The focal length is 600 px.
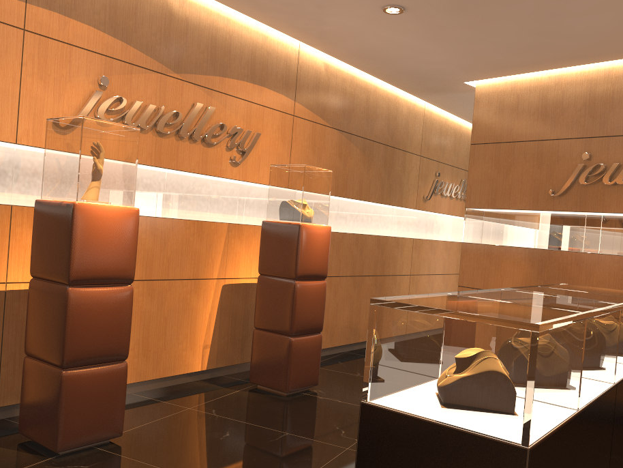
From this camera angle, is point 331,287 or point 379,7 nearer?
point 379,7

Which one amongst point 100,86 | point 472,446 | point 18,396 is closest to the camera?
point 472,446

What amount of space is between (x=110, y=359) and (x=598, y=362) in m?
2.76

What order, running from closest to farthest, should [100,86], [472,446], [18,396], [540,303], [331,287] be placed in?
1. [472,446]
2. [540,303]
3. [18,396]
4. [100,86]
5. [331,287]

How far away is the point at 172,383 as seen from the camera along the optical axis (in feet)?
17.2

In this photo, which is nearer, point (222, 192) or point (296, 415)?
point (296, 415)

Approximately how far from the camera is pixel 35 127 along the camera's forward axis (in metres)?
4.11

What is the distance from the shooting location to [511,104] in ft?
22.0

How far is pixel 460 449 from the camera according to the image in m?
1.92

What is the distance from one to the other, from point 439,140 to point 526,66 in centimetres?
264

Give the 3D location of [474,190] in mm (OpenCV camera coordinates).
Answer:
(1886, -502, 6991)

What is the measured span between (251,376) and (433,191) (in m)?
4.45

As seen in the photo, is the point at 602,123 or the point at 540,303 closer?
the point at 540,303

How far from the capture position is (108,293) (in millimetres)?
3704

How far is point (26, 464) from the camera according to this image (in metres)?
3.41

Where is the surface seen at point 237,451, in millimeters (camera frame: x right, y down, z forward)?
(-471, 1388, 3838)

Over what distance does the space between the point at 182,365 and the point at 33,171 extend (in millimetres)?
2078

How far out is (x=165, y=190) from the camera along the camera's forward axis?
5006 millimetres

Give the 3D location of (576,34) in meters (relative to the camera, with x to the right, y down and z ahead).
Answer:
(2.28, -1.71, 5.19)

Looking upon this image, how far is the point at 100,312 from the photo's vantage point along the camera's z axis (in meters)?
3.66

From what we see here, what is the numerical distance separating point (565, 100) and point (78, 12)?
4684 millimetres

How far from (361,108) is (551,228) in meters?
2.55

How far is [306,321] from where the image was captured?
17.3 ft
